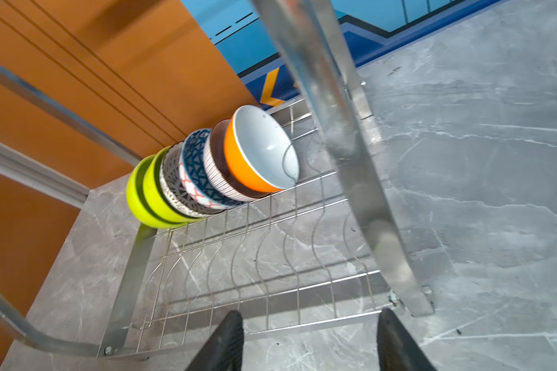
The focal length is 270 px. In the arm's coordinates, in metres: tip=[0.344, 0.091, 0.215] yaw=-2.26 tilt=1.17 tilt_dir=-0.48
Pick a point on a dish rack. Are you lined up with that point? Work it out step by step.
Dish rack: pixel (309, 62)
Spot straight below the gripper: (412, 366)
Offset right in the image ≈ 0.016 m (measured parallel to the ground, though from here the point appears left of the landing spot)
Offset up in the image ≈ 0.089 m
Image right, in the arm's axes = (cos(yaw), sin(yaw)) = (cos(-2.26), sin(-2.26)) = (-0.636, -0.772)
Image up, in the arm's axes = (-sin(yaw), cos(yaw)) = (0.772, -0.636)
Move = offset right × image right + offset up × image up = 0.016 × (-0.636, -0.772) + 0.089 × (0.772, -0.636) = (0.059, -0.069) m
Goal = tip + move = (0.344, 0.091) + (0.059, -0.069) = (0.403, 0.022) m
Distance to move = √(0.059² + (-0.069)²) = 0.091 m
Lined up (within 0.02 m)? 0.091 ≥ 0.02, so no
